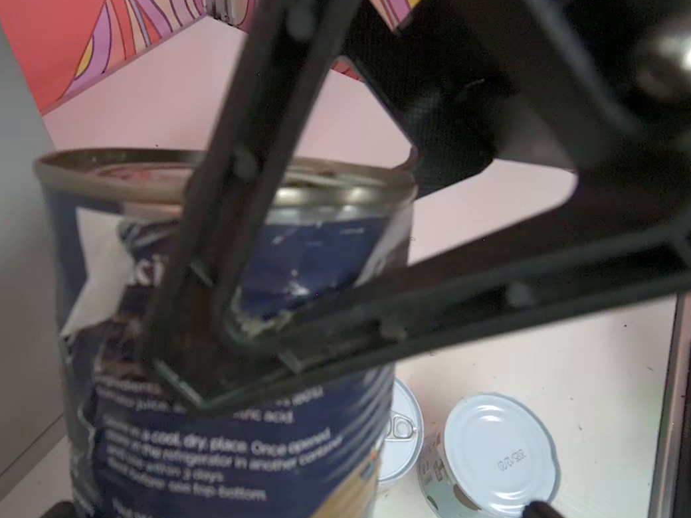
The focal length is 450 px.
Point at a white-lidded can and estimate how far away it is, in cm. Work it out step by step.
Pixel: (490, 461)
Endpoints: (426, 499), (543, 426)
Apparent size = √((543 − 426)² + (499 − 426)²) = 138 px
Actual size ≈ 9.2 cm
Depth = focal length × actual size ÷ apparent size = 450 × 9.2 ÷ 138 = 30.0 cm
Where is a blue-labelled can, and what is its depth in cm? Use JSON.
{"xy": [224, 509], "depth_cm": 7.6}
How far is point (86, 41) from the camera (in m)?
0.59
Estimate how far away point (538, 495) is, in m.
0.28
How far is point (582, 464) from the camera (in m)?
0.35
